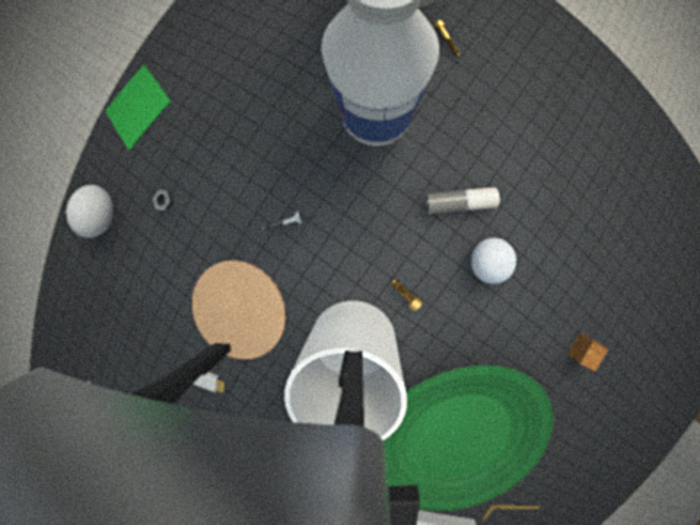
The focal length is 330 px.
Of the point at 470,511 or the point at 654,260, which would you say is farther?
the point at 470,511

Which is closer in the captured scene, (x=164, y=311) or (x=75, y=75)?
(x=164, y=311)

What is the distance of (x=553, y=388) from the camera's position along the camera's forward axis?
1.029 ft

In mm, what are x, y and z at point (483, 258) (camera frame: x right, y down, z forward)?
(111, -3, 265)

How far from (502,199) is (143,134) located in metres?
0.377

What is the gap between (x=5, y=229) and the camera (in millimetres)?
1184

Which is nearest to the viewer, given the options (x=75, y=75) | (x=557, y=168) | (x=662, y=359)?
(x=557, y=168)

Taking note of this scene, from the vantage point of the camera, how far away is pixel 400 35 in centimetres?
12.1

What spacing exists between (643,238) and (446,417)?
0.309 m

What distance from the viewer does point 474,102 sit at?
27.6cm

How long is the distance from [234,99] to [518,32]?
11.80 inches

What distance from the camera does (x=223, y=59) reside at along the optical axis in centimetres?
28.3

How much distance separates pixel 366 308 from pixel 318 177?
12.6 cm

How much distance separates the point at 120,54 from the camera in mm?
1016

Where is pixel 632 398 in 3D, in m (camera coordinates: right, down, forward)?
(0.378, 0.187, 0.311)

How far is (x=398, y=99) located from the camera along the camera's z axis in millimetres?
166

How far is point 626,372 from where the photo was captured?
0.306 meters

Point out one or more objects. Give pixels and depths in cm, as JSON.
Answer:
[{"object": "coaster", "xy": [239, 308], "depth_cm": 31.6}, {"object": "bottle", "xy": [379, 66], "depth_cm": 13.8}, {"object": "battery", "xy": [461, 200], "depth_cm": 27.3}, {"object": "plug", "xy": [210, 382], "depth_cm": 32.6}, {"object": "mug", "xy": [321, 374], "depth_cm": 29.8}, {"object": "ball", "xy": [493, 260], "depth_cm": 25.9}]
